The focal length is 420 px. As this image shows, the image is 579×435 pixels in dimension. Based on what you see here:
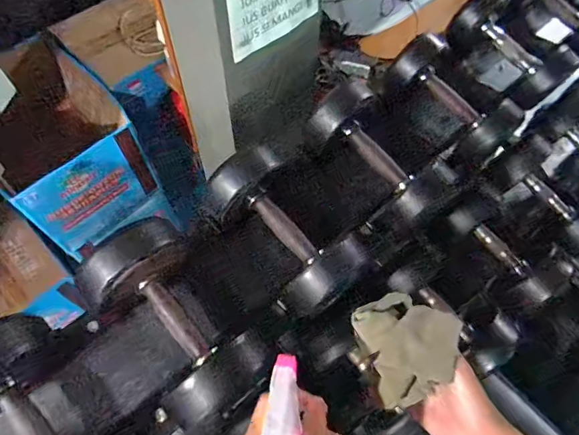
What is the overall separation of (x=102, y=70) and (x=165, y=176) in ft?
1.119

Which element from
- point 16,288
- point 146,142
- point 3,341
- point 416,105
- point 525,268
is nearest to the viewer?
point 3,341

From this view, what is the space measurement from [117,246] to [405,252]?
598 millimetres

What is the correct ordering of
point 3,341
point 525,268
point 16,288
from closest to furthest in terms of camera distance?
point 3,341 < point 525,268 < point 16,288

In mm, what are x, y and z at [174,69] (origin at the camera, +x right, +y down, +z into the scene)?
(-247, -320, 904)

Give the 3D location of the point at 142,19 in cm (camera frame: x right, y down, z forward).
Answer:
(-38.6, -51.9, 110.1)

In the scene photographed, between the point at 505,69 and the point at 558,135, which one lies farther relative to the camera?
the point at 558,135

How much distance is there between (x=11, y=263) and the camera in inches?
47.90

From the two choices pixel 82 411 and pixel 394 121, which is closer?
pixel 82 411

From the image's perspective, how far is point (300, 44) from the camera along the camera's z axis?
839 millimetres

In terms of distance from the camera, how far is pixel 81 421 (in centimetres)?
56.3

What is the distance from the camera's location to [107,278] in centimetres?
53.9

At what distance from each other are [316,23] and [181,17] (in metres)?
0.268

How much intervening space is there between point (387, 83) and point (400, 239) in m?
0.331

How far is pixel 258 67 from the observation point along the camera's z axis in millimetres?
794

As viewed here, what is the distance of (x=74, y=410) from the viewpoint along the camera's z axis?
56.3 cm

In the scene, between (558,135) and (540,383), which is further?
(558,135)

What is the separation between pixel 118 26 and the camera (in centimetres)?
109.2

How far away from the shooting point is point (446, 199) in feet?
3.064

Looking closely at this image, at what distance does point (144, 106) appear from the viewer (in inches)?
41.60

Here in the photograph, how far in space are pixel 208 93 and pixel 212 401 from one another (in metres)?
0.620

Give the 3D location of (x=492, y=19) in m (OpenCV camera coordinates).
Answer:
(0.432, -0.422, 0.892)

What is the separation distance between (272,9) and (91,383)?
66.0cm
